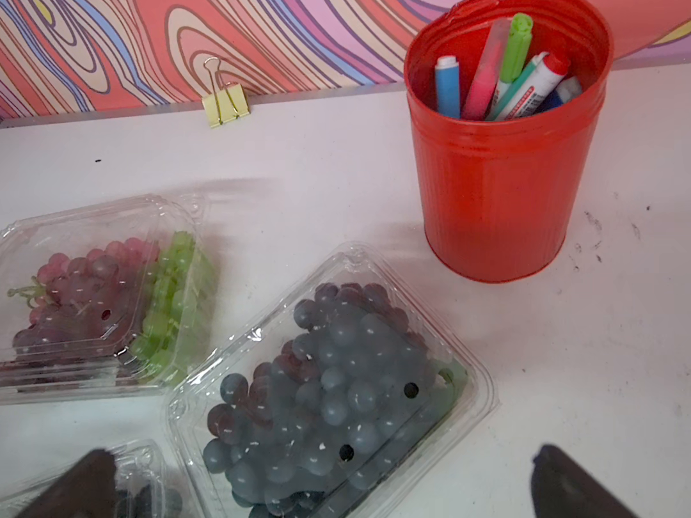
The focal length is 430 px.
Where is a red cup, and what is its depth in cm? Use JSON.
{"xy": [498, 172], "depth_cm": 23.5}
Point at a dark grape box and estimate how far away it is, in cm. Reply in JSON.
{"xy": [331, 401], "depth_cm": 24.7}
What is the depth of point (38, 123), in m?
0.690
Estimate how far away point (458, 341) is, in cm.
30.7
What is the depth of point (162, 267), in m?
0.379
